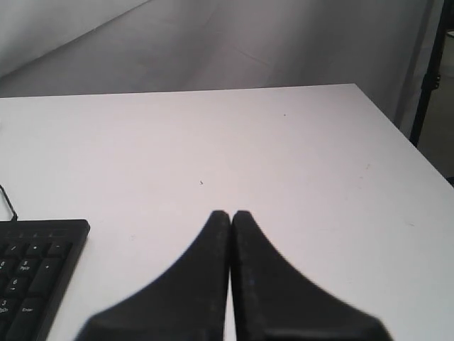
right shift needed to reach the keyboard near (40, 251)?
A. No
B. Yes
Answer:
A
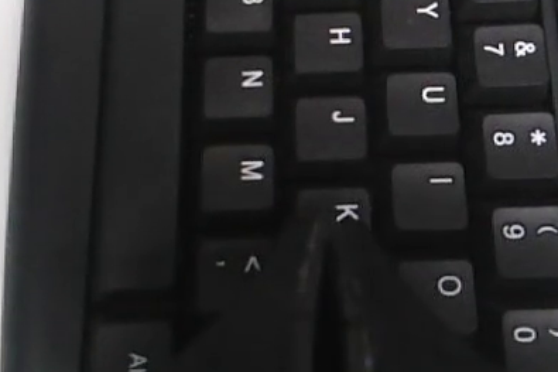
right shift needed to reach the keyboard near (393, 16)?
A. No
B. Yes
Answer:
B
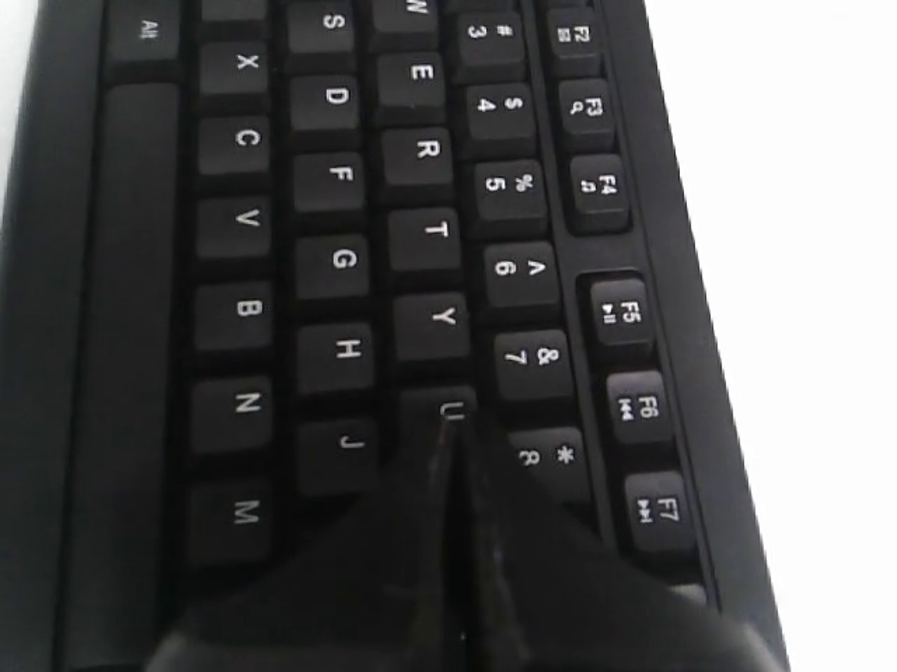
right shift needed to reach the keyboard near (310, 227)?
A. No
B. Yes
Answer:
A
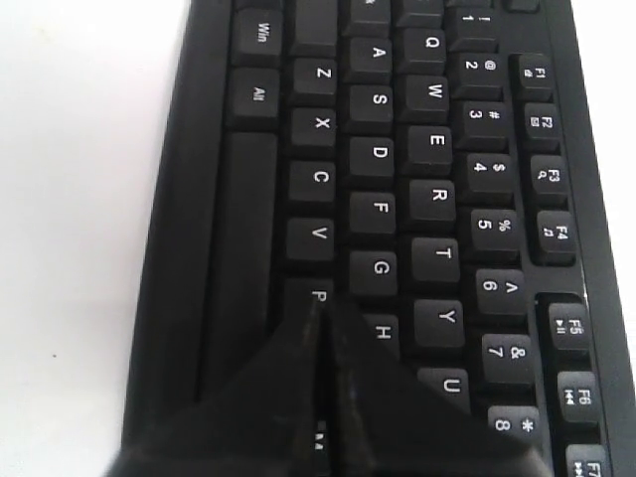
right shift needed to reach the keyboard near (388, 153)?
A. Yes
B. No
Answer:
A
